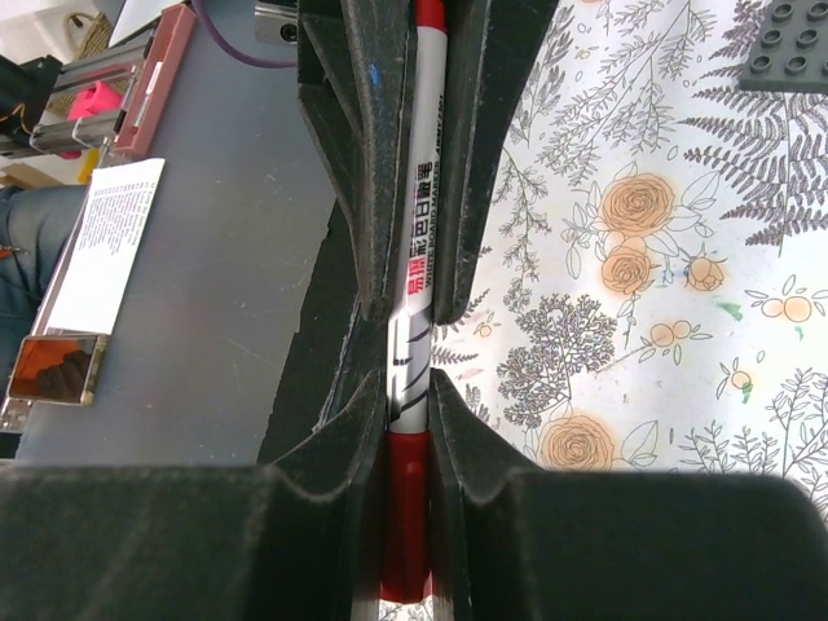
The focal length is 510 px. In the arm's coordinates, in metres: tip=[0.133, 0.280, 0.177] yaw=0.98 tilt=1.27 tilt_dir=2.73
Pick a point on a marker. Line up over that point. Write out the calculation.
Marker: at (409, 329)
Where the gripper would land: (554, 438)
Offset right in the image ≈ 0.018 m, ignoring height (the point only appears left of the landing spot because of the viewpoint)
Offset up in the image ≈ 0.004 m
Image right, in the arm's axes = (cos(yaw), sin(yaw)) = (cos(0.98), sin(0.98)) = (0.557, 0.830)
Image up, in the arm's axes = (-sin(yaw), cos(yaw)) = (-0.830, 0.557)
Move = offset right · image right + offset up · image up = 0.018 · (0.557, 0.830) + 0.004 · (-0.830, 0.557) = (0.007, 0.017) m
Target = tip + move = (0.133, 0.280) + (0.007, 0.017) = (0.140, 0.297) m
Length of the move = √(0.007² + 0.017²) = 0.018 m
Lined up before moving (within 0.02 m)? 0.018 < 0.02, so yes
